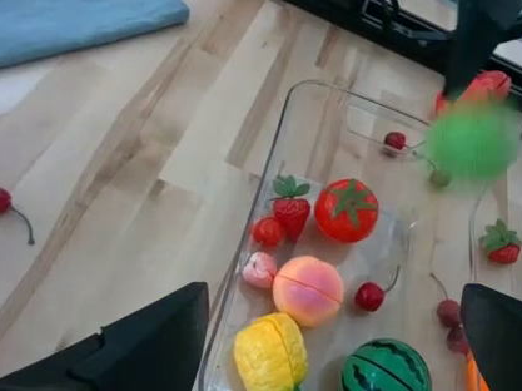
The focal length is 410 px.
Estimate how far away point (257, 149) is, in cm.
39.5
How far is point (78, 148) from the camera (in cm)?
33.8
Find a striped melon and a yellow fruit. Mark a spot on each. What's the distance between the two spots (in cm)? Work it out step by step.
Striped melon: pixel (388, 382), depth ≈ 26.2 cm
Yellow fruit: pixel (271, 355), depth ≈ 25.9 cm
Difference in the image plane ≈ 7.9 cm
Depth difference = 26.2 − 25.9 = 0.3 cm
Total distance = √(difference in the image plane² + depth difference²) = √(7.9² + 0.3²) = 7.9 cm
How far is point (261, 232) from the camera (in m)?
0.33
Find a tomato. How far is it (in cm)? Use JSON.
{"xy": [347, 208], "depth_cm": 33.1}
